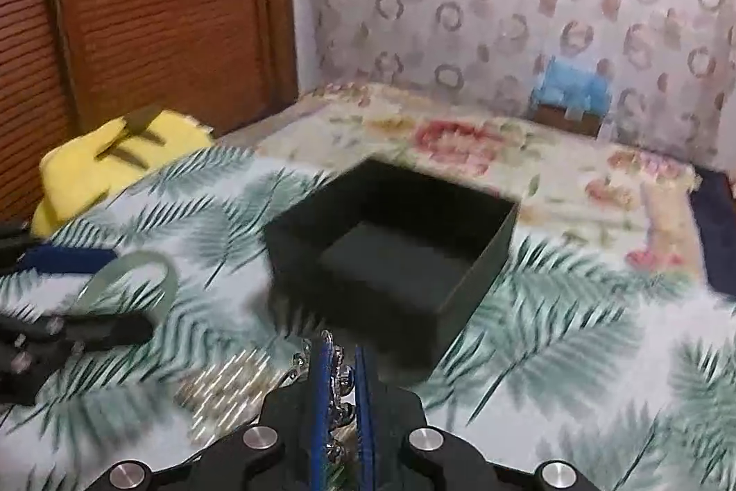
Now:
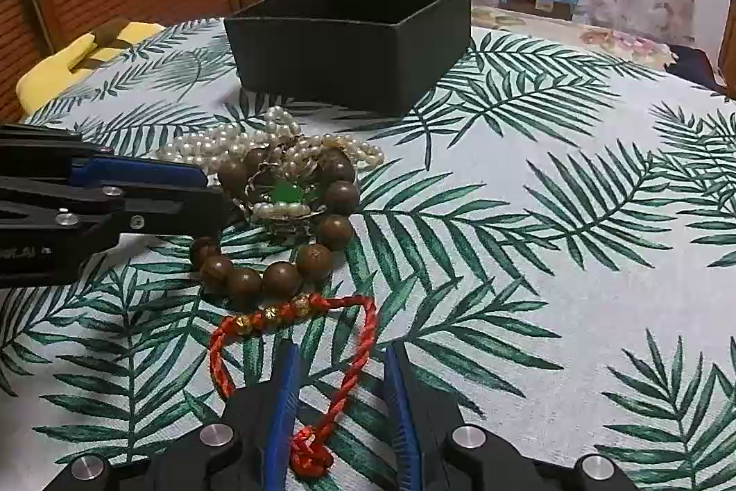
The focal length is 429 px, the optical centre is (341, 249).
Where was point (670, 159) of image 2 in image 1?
[675, 418]
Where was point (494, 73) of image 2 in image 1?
[525, 308]
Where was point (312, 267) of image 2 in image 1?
out of view
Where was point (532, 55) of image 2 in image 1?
[567, 273]
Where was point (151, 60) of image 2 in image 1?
[180, 203]
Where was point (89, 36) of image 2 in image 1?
[120, 121]
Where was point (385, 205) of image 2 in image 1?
out of view
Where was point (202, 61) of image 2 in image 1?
[234, 225]
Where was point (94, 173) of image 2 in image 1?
moved
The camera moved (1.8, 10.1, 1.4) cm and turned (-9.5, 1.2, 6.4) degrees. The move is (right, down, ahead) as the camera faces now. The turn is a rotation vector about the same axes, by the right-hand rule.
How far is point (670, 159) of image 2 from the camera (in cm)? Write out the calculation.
Same point in image 1: (675, 418)
Lens distortion: too large to triangulate
Depth by eye: about 18.8 cm
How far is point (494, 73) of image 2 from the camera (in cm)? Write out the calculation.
Same point in image 1: (525, 308)
Lens distortion: too large to triangulate
Depth by eye: about 26.6 cm
